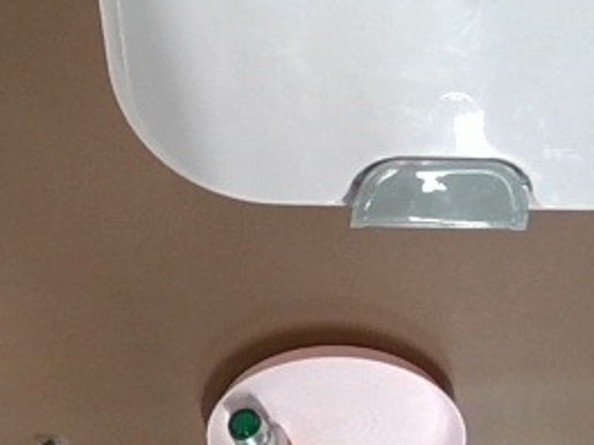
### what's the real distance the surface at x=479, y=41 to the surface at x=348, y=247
~0.258m

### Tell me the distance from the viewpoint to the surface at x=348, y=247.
~0.536m

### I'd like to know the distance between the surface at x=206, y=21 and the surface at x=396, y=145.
~0.080m

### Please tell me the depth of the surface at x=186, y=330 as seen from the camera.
~0.582m

